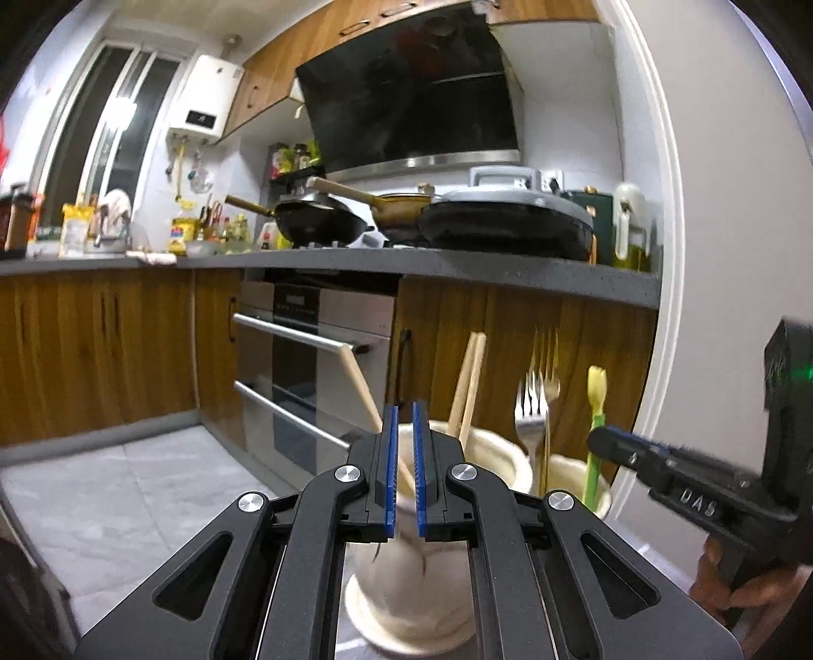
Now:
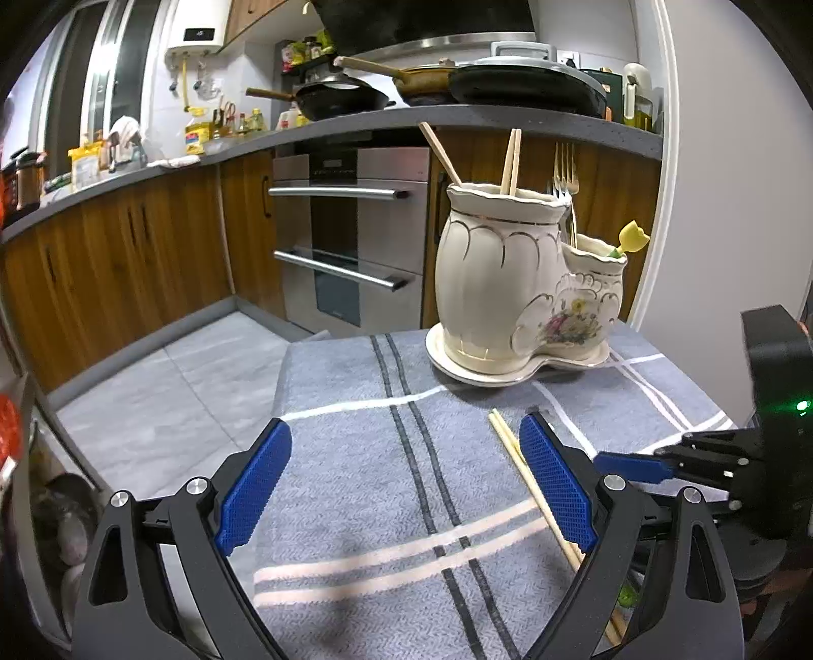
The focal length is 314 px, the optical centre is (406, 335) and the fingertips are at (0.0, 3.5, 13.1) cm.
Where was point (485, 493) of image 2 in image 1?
out of view
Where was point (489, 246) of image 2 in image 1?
[405, 559]
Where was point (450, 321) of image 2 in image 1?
[370, 594]
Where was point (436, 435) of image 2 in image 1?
out of view
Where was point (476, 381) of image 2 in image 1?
[401, 652]
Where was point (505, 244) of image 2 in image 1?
[426, 559]
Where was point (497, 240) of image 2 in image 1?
[415, 555]
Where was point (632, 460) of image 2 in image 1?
out of view
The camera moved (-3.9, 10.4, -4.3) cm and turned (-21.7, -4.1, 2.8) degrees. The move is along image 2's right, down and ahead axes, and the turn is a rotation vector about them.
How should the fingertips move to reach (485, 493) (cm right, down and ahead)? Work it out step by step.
In image 1: out of view, so can't triangulate
Estimated depth ≈ 16.6 cm
Right of the camera ≈ 4.7 cm
Down from the camera ≈ 9.4 cm
Offset = (right, down, depth) - fingertips = (4.7, 9.4, 16.6) - (0.0, 3.5, 13.1) = (4.7, 5.9, 3.5) cm
Between the fingers? no
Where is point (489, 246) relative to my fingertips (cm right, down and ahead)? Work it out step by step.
In image 1: (405, 559)
Lens distortion: too large to triangulate
Estimated depth ≈ 18.2 cm
Right of the camera ≈ 5.1 cm
Down from the camera ≈ -5.5 cm
Offset = (right, down, depth) - fingertips = (5.1, -5.5, 18.2) - (0.0, 3.5, 13.1) = (5.1, -9.0, 5.1) cm
Between the fingers? no
